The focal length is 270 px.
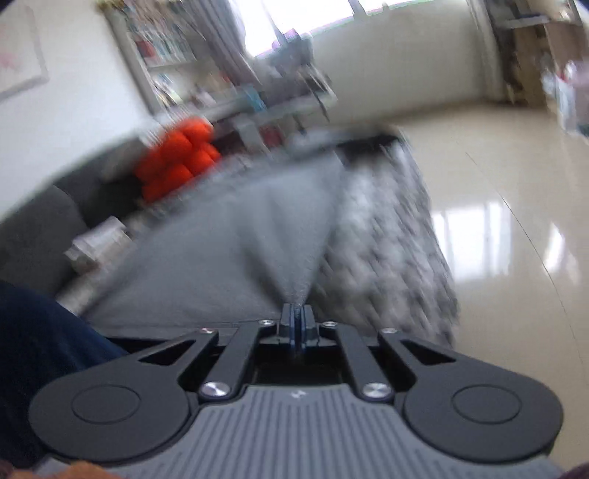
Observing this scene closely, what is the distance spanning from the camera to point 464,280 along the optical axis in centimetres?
64.5

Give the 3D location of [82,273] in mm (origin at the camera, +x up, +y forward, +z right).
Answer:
(-95, 692, -694)

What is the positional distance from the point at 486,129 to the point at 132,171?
2023 mm

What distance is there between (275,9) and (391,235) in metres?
2.732

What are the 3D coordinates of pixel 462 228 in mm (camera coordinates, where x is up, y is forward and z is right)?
(55, 802, 564)

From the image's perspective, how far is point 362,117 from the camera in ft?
7.676

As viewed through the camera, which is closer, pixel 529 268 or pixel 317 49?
pixel 529 268

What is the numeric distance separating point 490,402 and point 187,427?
68 mm

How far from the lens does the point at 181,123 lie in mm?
1036

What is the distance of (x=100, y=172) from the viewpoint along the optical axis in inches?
40.27

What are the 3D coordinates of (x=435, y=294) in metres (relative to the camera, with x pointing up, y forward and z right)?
(-0.045, 0.221, 0.126)

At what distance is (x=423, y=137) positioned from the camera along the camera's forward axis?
160.4 centimetres

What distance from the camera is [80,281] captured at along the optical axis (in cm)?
66.6

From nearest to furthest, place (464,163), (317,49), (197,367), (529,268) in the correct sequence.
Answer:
(197,367) < (529,268) < (464,163) < (317,49)

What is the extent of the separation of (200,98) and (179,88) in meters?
0.649

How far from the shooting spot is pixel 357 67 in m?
2.054

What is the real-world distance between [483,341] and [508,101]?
7.644 feet

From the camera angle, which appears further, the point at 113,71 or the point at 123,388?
the point at 113,71

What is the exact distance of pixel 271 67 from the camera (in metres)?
1.800

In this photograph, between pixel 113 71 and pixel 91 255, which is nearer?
pixel 91 255

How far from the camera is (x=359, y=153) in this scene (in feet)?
1.423

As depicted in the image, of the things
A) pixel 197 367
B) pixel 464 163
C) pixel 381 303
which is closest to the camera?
pixel 197 367

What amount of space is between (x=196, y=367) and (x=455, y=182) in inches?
49.57
